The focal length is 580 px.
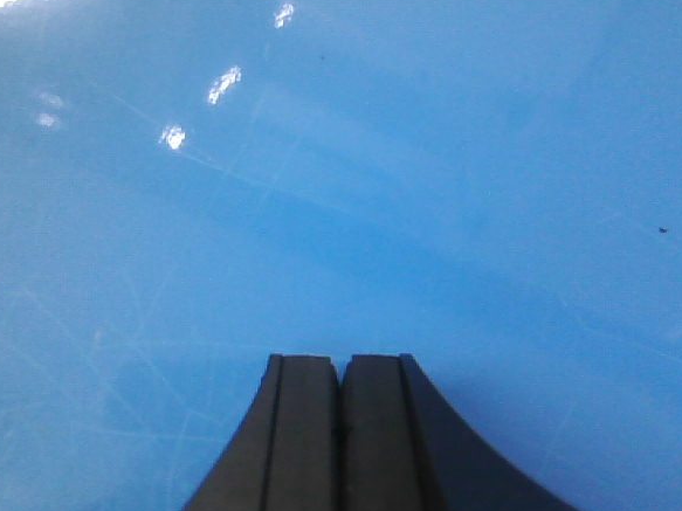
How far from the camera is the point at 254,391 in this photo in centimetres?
13.7

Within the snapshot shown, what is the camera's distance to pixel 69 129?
0.479ft

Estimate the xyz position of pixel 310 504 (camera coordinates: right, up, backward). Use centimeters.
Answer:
(-0.4, -3.1, -7.2)

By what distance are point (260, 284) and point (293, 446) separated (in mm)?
64

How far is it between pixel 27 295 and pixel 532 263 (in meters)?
0.122

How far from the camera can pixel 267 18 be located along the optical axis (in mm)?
152

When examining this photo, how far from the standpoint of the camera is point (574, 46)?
0.150 m

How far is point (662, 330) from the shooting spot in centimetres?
14.2

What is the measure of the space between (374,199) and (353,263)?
0.057 feet

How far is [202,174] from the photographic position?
14.5 centimetres

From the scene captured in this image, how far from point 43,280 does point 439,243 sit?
3.78 inches

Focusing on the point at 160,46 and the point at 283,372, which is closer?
the point at 283,372

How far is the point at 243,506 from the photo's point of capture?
72 millimetres

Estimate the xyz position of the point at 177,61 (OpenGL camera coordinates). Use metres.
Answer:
(-0.042, 0.050, -0.149)

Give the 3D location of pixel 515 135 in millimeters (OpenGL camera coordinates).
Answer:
(44, 31, -148)

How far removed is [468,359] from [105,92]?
0.368 ft

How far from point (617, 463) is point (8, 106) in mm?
171

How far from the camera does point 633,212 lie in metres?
0.145

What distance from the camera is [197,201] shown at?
0.473 feet

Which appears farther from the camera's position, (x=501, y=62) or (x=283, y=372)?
(x=501, y=62)
